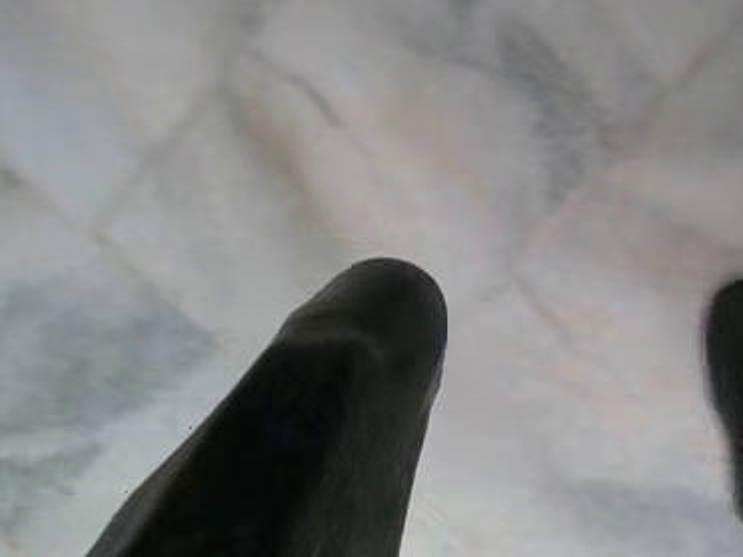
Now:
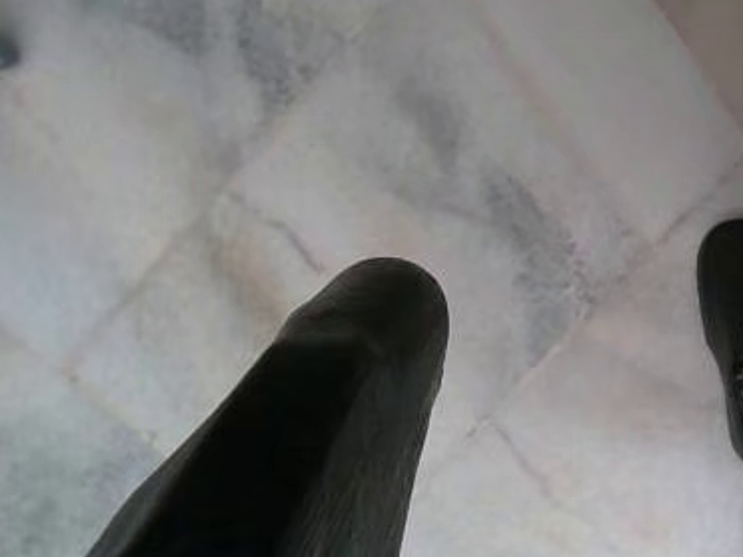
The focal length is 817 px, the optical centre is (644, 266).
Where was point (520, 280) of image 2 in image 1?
[536, 129]
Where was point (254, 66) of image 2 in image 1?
out of view
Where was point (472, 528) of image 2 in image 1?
[492, 380]
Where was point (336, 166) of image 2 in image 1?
[354, 21]
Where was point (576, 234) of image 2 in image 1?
[591, 81]
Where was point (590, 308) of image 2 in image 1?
[607, 154]
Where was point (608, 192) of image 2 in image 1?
[622, 38]
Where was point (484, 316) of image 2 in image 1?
[501, 166]
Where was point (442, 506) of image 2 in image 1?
[462, 358]
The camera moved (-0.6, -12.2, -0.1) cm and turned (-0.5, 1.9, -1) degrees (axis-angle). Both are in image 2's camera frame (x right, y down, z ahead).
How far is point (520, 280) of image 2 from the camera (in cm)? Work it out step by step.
Same point in image 1: (536, 129)
Lens distortion: small
With the camera's turn undone = (536, 129) rotated by (0.5, -1.9, 1) degrees = (511, 119)
Shift in y = 119 - 280 = -161 px
Pixels from centre = 119 - 266 = -147 px
Depth = (focal length * move down - pixels from centre * move ahead) / shift = (817 * (-12.2) - (-147) * (-0.1)) / (-161) = (-9967.4 - 14.7) / (-161) = -9982.1 / (-161) = 62.0 cm
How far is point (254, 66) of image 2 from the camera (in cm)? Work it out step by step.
Same point in image 1: out of view, so can't triangulate
Depth ~ 61.6 cm
